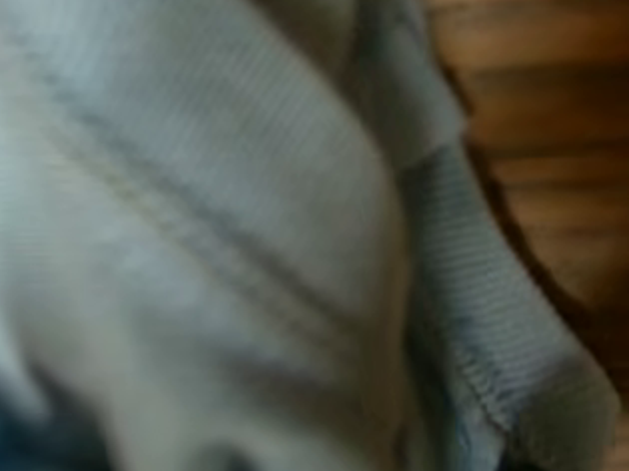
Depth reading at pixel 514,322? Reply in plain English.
Approximately 91mm.
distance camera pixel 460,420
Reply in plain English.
It's roughly 93mm from the lens.
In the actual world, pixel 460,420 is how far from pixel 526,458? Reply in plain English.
About 11mm, straight-line.
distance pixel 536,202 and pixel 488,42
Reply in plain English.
roughly 22mm
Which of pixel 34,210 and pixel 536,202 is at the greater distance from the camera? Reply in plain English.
Pixel 536,202 is farther.
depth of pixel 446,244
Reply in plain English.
Approximately 87mm.
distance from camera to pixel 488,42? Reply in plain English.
I'd estimate 81mm.
